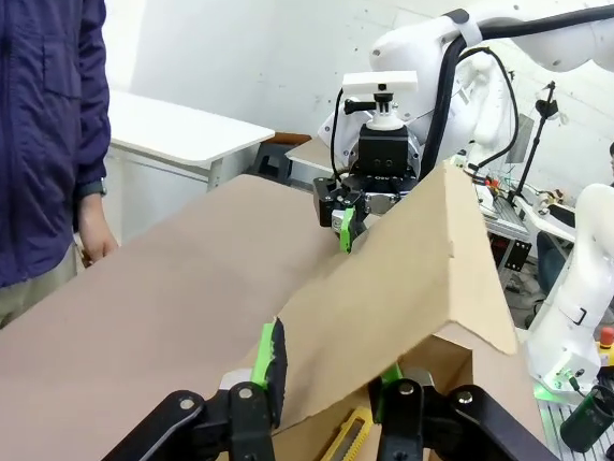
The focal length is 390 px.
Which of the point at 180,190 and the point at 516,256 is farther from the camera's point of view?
the point at 180,190

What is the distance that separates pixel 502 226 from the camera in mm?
1616

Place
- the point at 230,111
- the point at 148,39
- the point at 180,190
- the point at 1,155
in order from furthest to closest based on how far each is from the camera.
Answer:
1. the point at 230,111
2. the point at 180,190
3. the point at 148,39
4. the point at 1,155

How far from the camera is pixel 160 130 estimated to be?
3.446 feet

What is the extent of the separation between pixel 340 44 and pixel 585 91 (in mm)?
2147

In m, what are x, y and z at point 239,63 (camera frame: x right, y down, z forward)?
(-0.474, -1.182, 2.571)

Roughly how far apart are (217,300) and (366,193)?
22.5 cm

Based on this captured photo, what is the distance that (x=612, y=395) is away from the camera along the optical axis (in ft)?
1.634

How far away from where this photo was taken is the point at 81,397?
0.926 ft

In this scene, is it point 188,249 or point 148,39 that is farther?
point 148,39

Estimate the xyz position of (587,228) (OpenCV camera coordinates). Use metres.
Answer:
(0.529, -0.003, 0.601)

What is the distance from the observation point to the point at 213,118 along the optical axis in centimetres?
131.3

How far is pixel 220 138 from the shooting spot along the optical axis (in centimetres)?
110.4

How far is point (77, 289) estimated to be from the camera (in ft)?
1.317

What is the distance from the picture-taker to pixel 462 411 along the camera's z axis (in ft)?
0.299

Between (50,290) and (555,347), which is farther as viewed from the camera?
(555,347)

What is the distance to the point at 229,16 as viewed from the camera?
7.151ft

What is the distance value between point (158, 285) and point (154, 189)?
4.931ft

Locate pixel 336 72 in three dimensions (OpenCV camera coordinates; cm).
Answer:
(24.7, -129.9, 302.8)

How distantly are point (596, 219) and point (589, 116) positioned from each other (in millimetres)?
2936

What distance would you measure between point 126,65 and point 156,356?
1.605 m

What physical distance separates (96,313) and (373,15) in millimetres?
3113

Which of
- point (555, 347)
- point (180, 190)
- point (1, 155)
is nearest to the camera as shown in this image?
point (1, 155)
